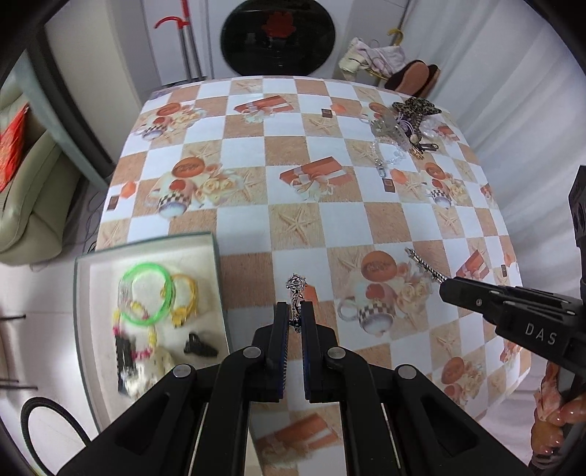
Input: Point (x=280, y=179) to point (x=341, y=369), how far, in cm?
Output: 27.3 cm.
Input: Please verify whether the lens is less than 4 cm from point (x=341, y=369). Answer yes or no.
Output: No.
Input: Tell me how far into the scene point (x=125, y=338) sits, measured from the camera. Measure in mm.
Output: 188 mm.
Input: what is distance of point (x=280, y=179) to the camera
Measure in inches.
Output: 11.9 in.
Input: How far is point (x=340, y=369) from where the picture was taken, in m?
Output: 0.073 m.
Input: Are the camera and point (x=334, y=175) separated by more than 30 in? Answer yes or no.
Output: No.
